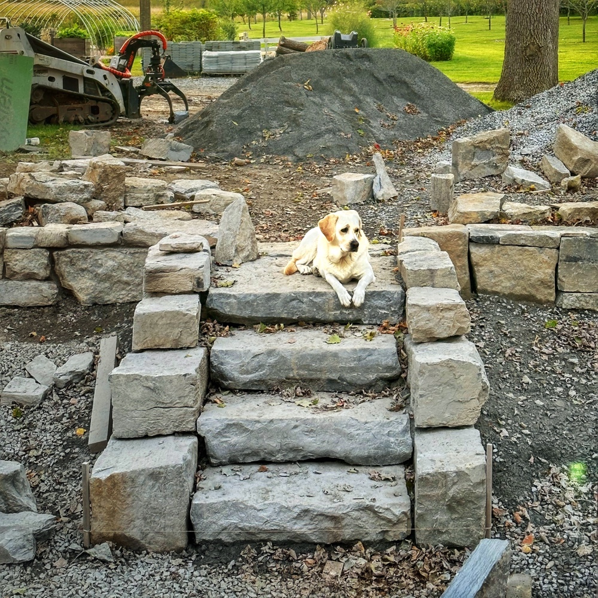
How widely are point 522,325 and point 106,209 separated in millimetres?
4952

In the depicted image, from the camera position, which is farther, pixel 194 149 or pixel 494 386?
pixel 194 149

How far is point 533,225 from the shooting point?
712 centimetres

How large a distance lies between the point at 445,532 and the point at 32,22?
2672 cm

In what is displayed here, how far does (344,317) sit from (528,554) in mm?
2179

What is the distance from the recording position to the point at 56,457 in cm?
575

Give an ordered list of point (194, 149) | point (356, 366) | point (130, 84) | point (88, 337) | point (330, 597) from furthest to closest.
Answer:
point (130, 84), point (194, 149), point (88, 337), point (356, 366), point (330, 597)

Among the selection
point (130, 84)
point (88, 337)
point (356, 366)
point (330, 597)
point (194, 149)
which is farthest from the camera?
point (130, 84)

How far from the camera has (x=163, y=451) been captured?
4867mm

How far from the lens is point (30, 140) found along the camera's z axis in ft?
42.3

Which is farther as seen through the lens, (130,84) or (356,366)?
(130,84)

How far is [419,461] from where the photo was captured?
4.68m

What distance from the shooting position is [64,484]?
17.9 feet

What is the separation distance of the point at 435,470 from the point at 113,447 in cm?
213

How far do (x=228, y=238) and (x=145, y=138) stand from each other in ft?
27.5

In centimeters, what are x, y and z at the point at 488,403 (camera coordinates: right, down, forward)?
(142, 79, 555)

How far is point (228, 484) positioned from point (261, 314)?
143 cm

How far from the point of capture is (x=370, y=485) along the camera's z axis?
491 cm

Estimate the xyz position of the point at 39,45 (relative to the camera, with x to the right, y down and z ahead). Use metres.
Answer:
(-4.98, -4.85, 14.20)

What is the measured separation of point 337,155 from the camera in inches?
474

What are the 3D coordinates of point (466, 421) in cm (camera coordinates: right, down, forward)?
(111, 81, 491)

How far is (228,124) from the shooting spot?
12867mm

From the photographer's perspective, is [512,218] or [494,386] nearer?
[494,386]
